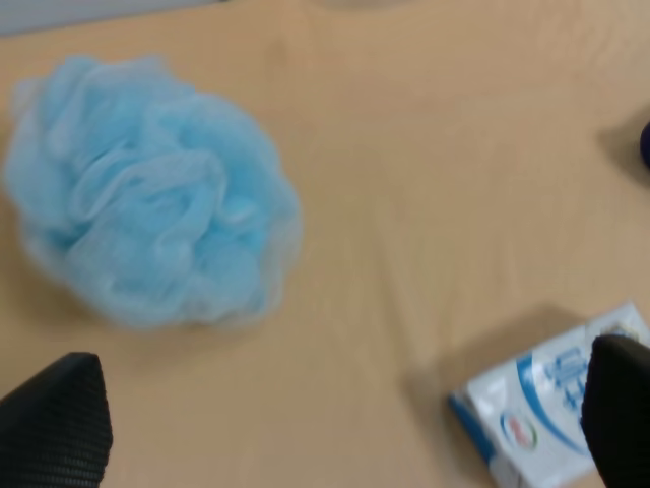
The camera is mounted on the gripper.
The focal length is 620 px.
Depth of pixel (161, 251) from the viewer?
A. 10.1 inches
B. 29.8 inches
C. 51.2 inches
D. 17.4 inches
A.
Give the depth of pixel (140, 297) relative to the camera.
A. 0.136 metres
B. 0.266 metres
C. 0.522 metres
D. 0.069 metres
B.
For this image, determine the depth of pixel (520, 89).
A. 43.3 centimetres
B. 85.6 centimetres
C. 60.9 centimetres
A.
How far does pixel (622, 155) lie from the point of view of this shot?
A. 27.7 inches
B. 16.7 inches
B.
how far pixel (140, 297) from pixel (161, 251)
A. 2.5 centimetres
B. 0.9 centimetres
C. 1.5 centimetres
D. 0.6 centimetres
A.
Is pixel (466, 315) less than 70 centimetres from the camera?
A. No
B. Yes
B.
